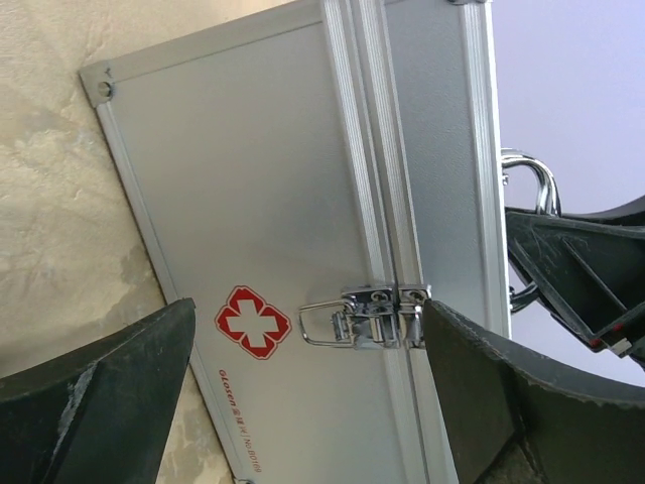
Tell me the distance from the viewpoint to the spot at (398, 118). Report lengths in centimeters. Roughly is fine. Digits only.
13
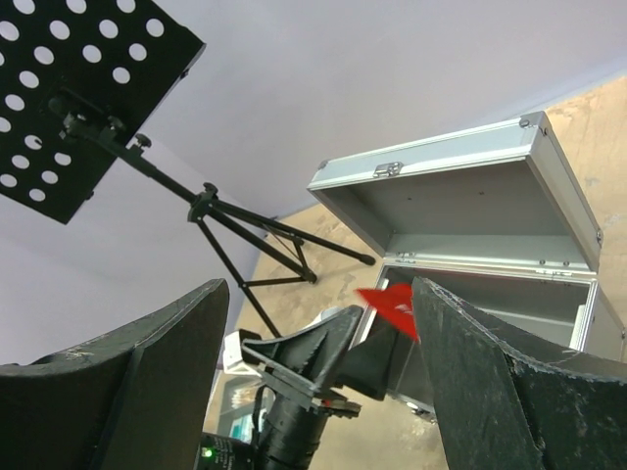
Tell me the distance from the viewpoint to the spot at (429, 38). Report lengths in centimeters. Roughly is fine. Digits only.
62
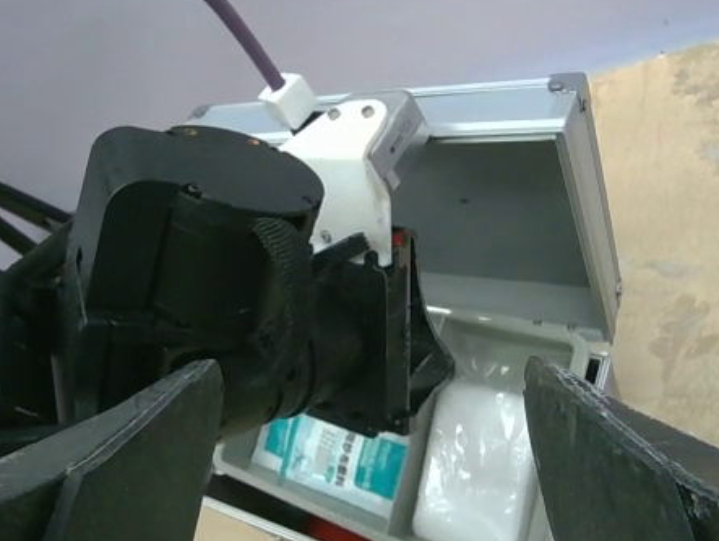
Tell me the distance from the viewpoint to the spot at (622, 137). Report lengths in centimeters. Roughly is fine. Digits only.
60
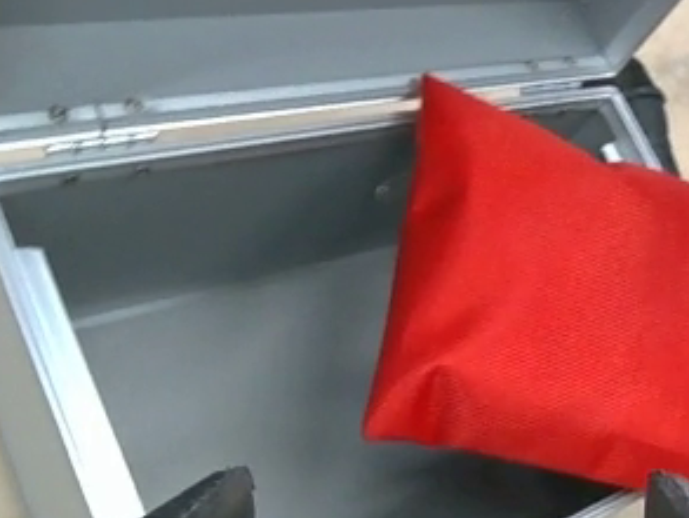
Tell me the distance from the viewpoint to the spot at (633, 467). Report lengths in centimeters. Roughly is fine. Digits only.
28
